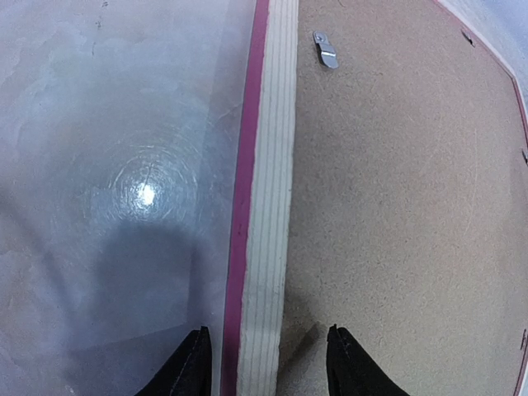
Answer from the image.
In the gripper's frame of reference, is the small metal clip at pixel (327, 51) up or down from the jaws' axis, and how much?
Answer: Move 95 millimeters up.
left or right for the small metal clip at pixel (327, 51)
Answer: My answer: right.
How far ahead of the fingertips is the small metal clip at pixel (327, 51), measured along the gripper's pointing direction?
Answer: Around 71 millimeters to go.
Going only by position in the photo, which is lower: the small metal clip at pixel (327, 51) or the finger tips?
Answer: In the photo, the finger tips appear lower than the small metal clip at pixel (327, 51).
